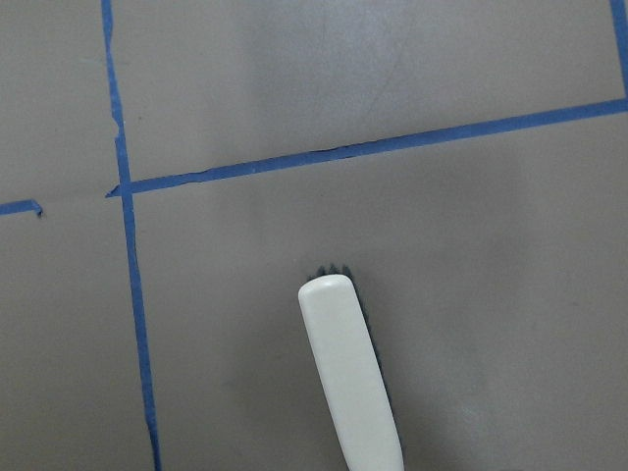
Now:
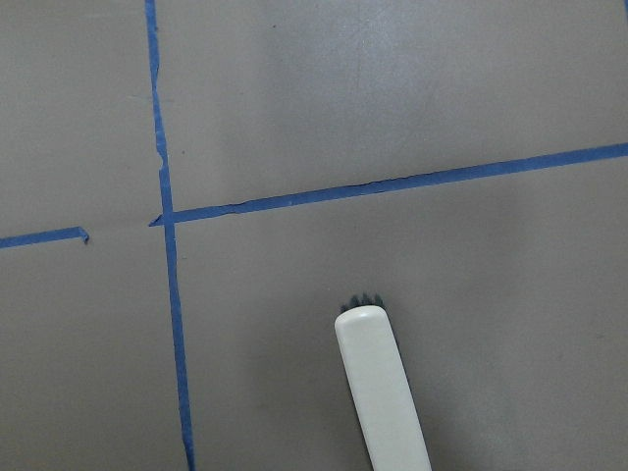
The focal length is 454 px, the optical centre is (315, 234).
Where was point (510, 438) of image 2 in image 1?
[483, 409]
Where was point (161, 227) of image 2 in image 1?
[118, 198]
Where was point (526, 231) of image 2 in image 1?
[499, 195]
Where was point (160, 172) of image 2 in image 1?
[116, 139]
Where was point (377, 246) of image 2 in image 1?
[345, 214]
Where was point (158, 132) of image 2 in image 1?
[113, 98]
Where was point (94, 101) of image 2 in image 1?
[44, 65]
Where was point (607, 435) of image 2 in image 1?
[582, 404]
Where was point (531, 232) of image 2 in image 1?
[504, 196]
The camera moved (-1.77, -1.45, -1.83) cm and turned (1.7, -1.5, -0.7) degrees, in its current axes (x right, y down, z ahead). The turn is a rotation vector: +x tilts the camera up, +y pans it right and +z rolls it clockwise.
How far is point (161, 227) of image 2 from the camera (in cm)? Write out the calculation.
Same point in image 1: (118, 198)
Lens distortion: small
Corrected for the turn = (118, 198) rotated by (-1.7, 1.5, 0.7) degrees = (133, 210)
Shift in x = 133 - 161 = -28 px
Pixels from centre = 133 - 315 = -182 px
Depth = (focal length * move right - pixels from centre * move ahead) / shift = (454 * (-1.77) - (-182) * (-1.83)) / (-28) = (-803.58 - 333.06) / (-28) = -1136.64 / (-28) = 40.6 cm
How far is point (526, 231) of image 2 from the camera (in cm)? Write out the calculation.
Same point in image 1: (499, 195)
Lens distortion: small
Corrected for the turn = (499, 195) rotated by (-1.7, 1.5, 0.7) degrees = (513, 211)
Shift in y = 211 - 231 = -20 px
Pixels from centre = 211 - 234 = -23 px
Depth = (focal length * move down - pixels from centre * move ahead) / shift = (454 * (-1.45) - (-23) * (-1.83)) / (-20) = (-658.3 - 42.09) / (-20) = -700.39 / (-20) = 35.0 cm
